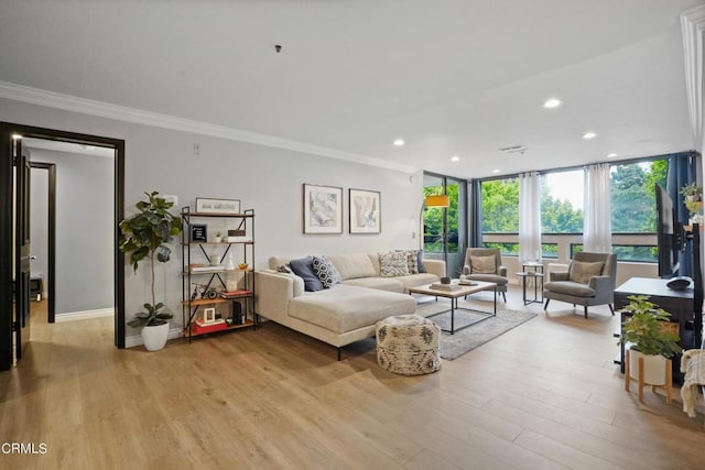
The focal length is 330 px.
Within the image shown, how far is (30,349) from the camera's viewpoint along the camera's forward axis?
135 inches

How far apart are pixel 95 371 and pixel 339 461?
248 centimetres

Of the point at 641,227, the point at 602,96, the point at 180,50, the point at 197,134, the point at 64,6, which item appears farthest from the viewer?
the point at 641,227

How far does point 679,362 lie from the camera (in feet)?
8.55

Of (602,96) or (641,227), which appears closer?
(602,96)

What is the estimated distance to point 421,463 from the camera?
1.69 m

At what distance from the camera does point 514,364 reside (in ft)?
9.78

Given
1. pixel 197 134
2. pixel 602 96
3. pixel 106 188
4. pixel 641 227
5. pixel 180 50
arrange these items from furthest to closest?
pixel 641 227 → pixel 106 188 → pixel 197 134 → pixel 602 96 → pixel 180 50

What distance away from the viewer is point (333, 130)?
14.1 ft

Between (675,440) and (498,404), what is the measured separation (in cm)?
92

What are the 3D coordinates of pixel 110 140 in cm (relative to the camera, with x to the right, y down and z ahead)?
(-253, -99, 343)

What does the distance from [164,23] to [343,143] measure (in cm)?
306

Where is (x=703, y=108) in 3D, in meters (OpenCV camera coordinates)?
(3.09, -1.12, 2.89)

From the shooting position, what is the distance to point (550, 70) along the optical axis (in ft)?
8.86

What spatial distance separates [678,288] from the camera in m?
2.85

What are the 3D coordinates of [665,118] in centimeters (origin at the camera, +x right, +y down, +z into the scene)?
(366, -136, 383)

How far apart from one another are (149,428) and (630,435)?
2883 mm

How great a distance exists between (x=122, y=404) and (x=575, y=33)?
4011 mm

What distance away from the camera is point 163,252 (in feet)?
11.7

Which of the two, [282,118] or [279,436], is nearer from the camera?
[279,436]

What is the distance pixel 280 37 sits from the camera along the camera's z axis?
225 cm

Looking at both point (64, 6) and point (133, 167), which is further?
point (133, 167)

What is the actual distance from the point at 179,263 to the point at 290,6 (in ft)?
9.98
